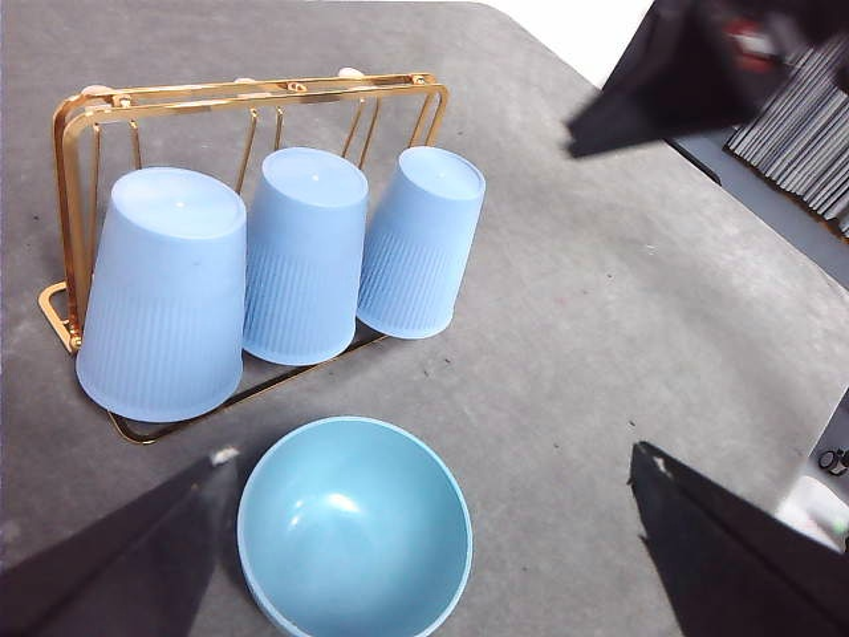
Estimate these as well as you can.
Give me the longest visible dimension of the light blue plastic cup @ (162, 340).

Probably 12.8 cm.

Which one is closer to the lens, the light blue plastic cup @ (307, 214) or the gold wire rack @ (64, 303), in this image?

It looks like the light blue plastic cup is nearer.

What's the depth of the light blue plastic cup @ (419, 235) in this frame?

Roughly 37.1 cm from the viewpoint.

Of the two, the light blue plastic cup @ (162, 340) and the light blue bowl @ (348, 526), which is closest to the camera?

The light blue plastic cup is in front.

